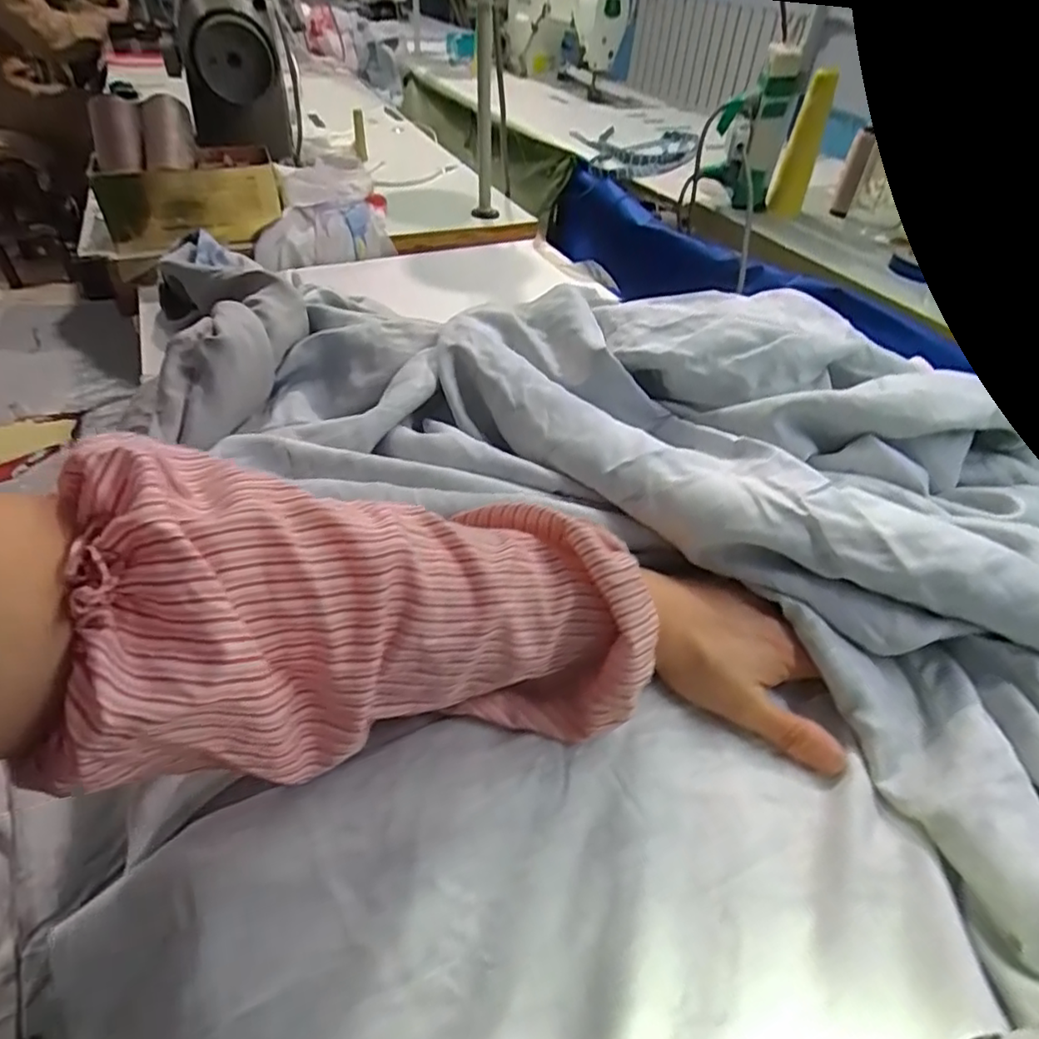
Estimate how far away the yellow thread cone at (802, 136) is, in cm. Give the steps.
Opposite edges: (827, 68), (779, 217)
Actual span ≈ 20.9 cm
Apparent span = √((827 - 779)² + (217 - 68)²) = 157 px
Focal length ≈ 640 px
Distance = focal length × actual span / apparent span = 640 × 20.9 / 157 = 85.2 cm
